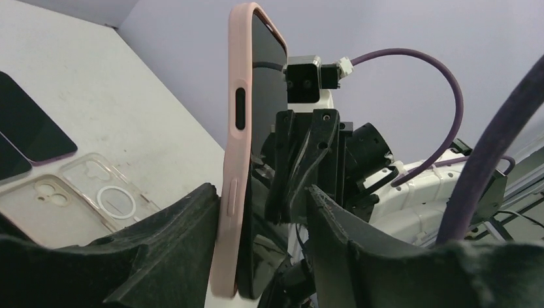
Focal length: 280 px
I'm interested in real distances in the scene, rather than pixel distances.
**Question:** The point at column 244, row 189 to the point at column 179, row 273, how far?
**Answer:** Approximately 1.9 inches

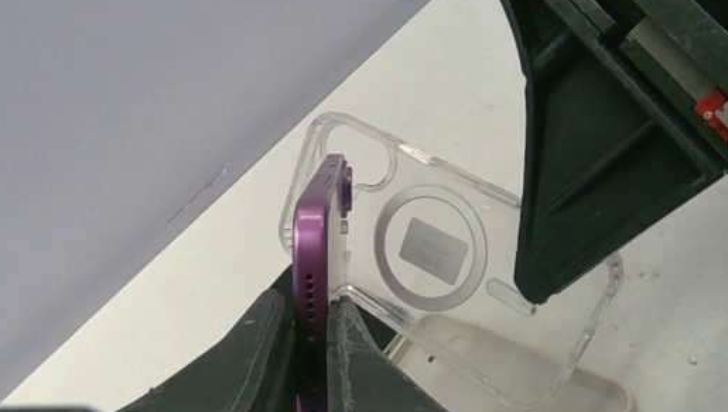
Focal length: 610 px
**Question:** The point at column 327, row 337 to the point at column 717, row 217, how far?
**Answer:** Approximately 13.9 inches

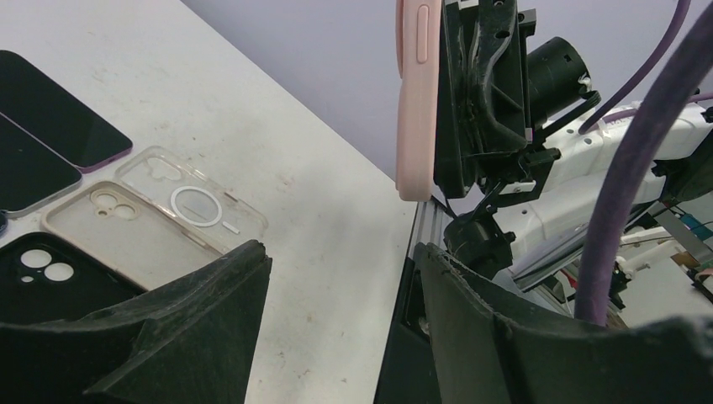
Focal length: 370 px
**Question:** The point at column 653, row 338 to the point at column 574, row 112, how far?
**Answer:** Approximately 13.5 inches

